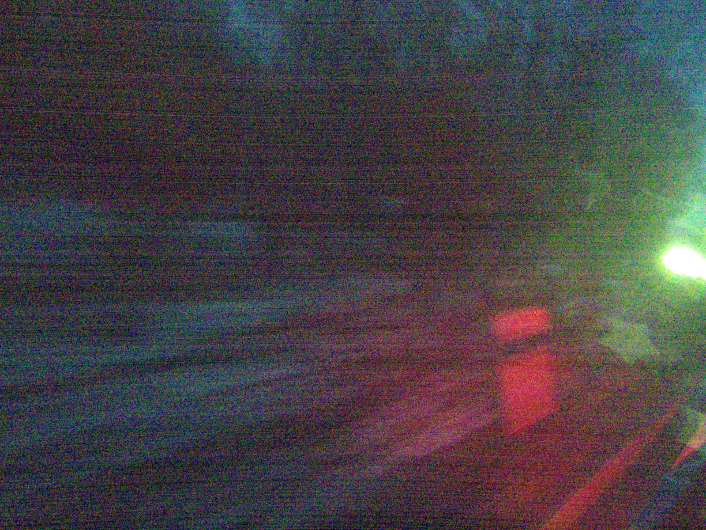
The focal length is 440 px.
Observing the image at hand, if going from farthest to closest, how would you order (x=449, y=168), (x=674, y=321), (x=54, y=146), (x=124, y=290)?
(x=674, y=321)
(x=449, y=168)
(x=54, y=146)
(x=124, y=290)

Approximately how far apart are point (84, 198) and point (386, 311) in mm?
3355

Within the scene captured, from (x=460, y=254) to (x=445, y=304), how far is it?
261 centimetres

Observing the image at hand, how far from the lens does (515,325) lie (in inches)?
232

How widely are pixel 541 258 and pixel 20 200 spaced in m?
7.89

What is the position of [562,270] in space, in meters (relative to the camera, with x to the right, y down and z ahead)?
(3.93, 0.10, 8.52)

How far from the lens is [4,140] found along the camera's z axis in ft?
11.4

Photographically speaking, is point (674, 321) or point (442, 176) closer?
point (442, 176)

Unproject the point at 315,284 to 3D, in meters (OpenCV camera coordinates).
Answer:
(-0.40, 0.20, 4.69)

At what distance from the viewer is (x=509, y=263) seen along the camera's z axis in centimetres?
795

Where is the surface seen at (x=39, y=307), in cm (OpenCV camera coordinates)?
(-226, 30, 302)

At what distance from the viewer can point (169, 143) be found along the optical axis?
415 centimetres

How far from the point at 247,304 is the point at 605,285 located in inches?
310

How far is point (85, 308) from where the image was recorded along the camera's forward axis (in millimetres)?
2918

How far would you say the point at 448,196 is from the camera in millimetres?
7757

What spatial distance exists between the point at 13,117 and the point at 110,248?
4.52ft

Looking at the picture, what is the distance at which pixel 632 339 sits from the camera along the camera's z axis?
25.5 feet

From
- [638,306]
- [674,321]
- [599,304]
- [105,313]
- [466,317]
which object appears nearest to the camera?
[105,313]

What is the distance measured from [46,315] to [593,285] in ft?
29.4

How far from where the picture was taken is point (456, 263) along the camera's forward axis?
22.8ft

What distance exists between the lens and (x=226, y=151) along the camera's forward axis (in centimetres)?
448

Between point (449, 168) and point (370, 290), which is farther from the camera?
point (449, 168)

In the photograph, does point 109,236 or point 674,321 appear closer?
point 109,236
